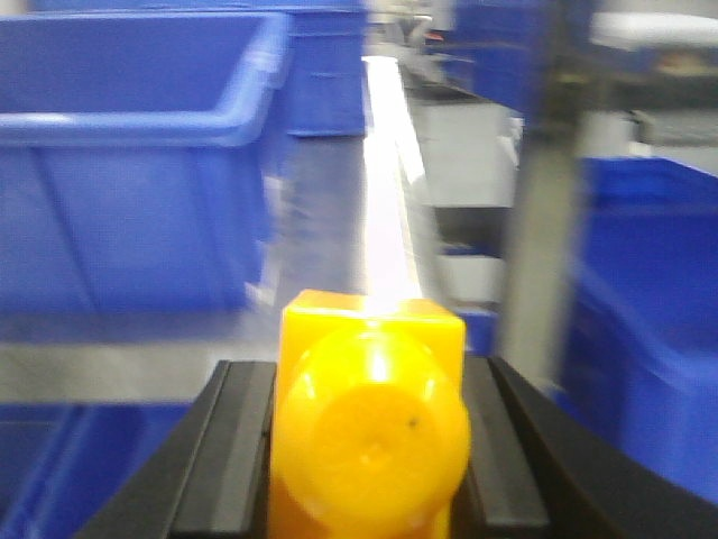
Operator: When you look at this photo, can you tell me which of the two, the small yellow plastic brick at (370, 431) or the spot at pixel (148, 174), is positioned farther away from the camera that took it?
Robot: The spot at pixel (148, 174) is farther.
Operator: Give the depth of the spot at pixel (329, 118) relative to the camera. (Unit: inches)
Robot: 30.8 inches or so.
Operator: Of the spot at pixel (64, 61) and the spot at pixel (233, 504), which has the smaller depth?
Robot: Should be the spot at pixel (233, 504).
Operator: How far is the spot at pixel (398, 184) from me, looking through this camera? (Unit: inches)
Robot: 24.9 inches, roughly.
Operator: Compute the norm of the vector from the spot at pixel (398, 184) to the small yellow plastic brick at (370, 431). (Unit: inches)
Robot: That's roughly 22.2 inches.
Operator: Depth to the spot at pixel (229, 228), please. (Unit: inches)
Robot: It's about 16.0 inches away.
Operator: Calculate the distance from the spot at pixel (329, 118) to the spot at pixel (233, 504). (Unit: inches)
Robot: 29.1 inches
